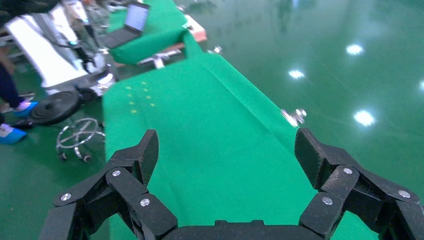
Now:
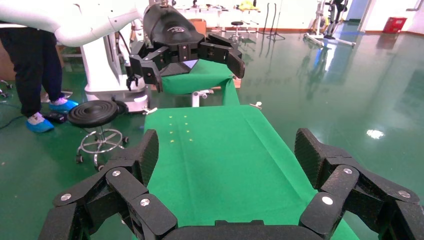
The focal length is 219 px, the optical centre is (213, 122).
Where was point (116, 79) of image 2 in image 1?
[72, 65]
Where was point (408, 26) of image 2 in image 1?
out of view
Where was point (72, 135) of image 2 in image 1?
[48, 136]
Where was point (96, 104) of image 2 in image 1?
[56, 98]
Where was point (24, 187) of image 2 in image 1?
[16, 198]
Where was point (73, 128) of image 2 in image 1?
[46, 129]
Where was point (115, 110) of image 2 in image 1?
[78, 97]
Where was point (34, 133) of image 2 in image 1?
[8, 145]
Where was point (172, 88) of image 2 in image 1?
[129, 57]
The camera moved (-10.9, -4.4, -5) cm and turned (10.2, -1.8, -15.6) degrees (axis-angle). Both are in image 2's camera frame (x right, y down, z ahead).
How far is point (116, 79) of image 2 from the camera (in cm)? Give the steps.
Same point in image 1: (72, 65)
Lens distortion: small
Corrected for the turn = (72, 65) rotated by (-10.2, 1.8, 15.6) degrees = (101, 73)
Shift in x = 101 - 116 = -15 px
Pixels from centre = 101 - 213 = -112 px
Depth = (focal length · move right - pixels from centre · move ahead) / shift = (219 · (-10.9) - (-112) · (-5)) / (-15) = (-2387.1 - 560) / (-15) = -2947.1 / (-15) = 196.5 cm
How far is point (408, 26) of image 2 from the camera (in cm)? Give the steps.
Same point in image 1: out of view, so can't triangulate
Depth ≈ 508.8 cm
